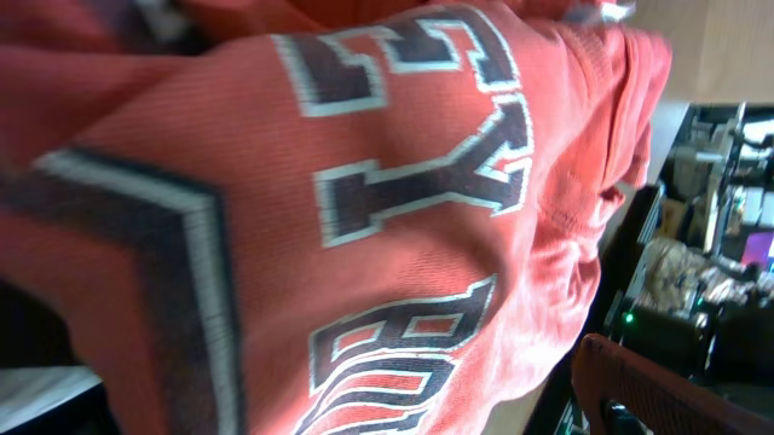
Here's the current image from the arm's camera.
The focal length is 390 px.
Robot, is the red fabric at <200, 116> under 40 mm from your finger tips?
no
